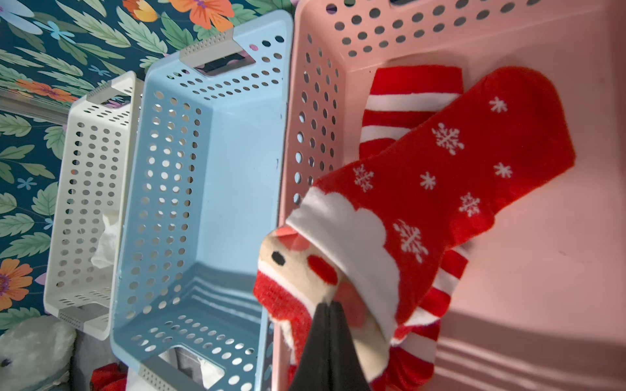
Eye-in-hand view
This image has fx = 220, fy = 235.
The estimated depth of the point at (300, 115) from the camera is 17.6 centimetres.
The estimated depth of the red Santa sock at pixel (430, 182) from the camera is 14.7 centimetres.
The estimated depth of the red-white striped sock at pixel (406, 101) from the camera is 18.9 centimetres.
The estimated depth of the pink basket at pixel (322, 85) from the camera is 19.5 centimetres.
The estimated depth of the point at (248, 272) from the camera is 26.4 centimetres.
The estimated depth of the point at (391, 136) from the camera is 19.1 centimetres.
